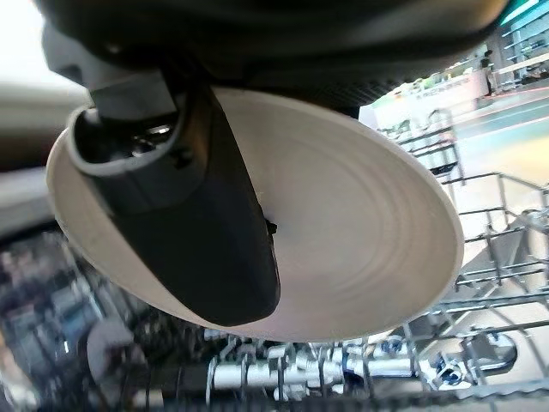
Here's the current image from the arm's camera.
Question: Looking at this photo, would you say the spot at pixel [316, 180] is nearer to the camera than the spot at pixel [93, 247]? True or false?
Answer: true

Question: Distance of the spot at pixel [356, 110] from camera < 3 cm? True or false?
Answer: false

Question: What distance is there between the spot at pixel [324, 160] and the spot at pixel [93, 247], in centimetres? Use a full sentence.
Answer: From the spot at pixel [324, 160] to the spot at pixel [93, 247] it is 15.1 cm.

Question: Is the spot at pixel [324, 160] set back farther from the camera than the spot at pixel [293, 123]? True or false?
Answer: true

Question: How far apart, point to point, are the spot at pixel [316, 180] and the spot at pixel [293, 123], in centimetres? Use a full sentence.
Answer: The estimated distance from the spot at pixel [293, 123] to the spot at pixel [316, 180] is 4.4 cm.

